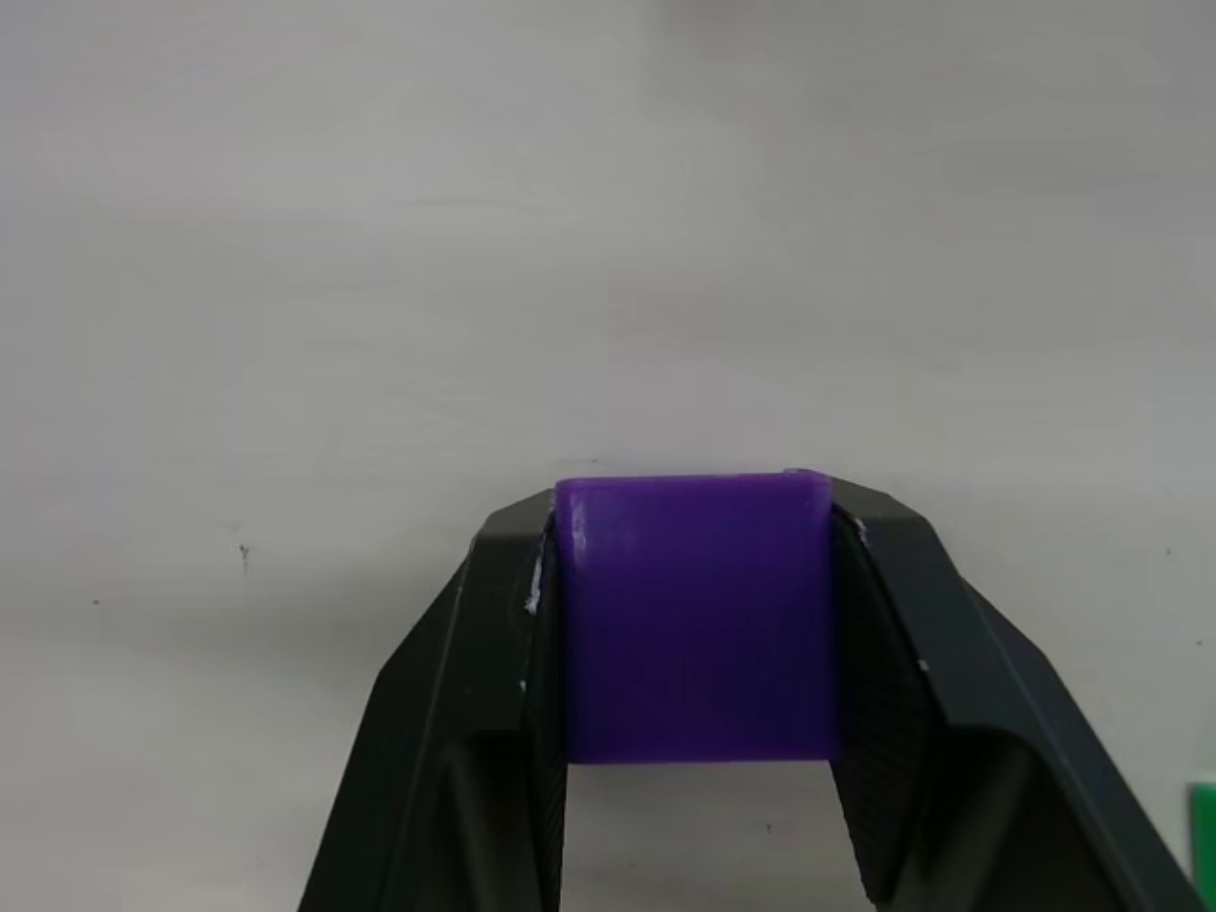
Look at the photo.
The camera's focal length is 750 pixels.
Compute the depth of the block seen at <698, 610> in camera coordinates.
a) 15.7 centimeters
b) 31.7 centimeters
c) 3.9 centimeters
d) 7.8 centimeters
d
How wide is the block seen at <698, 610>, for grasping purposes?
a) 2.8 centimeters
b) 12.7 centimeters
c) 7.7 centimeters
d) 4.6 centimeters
a
